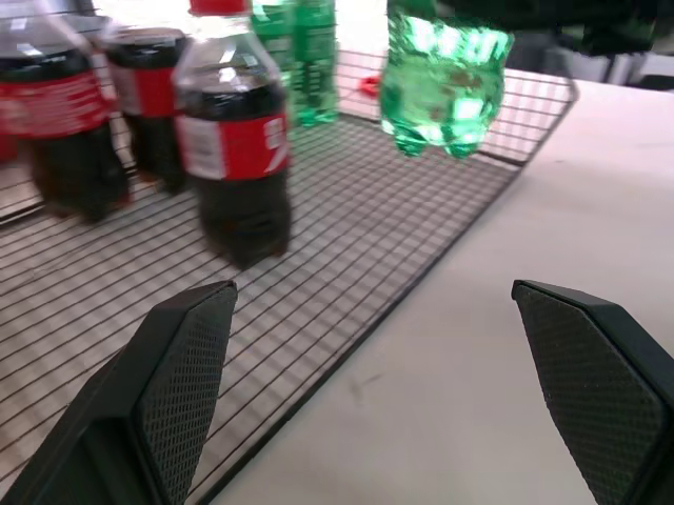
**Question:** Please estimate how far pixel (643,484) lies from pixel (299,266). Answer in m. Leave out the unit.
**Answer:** 0.213

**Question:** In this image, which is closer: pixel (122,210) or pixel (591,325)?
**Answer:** pixel (591,325)

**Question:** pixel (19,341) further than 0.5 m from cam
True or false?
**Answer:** False

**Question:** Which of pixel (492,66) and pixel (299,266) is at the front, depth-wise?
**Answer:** pixel (492,66)

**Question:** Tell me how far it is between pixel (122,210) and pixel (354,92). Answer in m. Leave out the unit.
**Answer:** 0.327

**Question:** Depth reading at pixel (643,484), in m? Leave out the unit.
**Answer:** 0.061

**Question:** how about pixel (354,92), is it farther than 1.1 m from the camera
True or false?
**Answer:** False

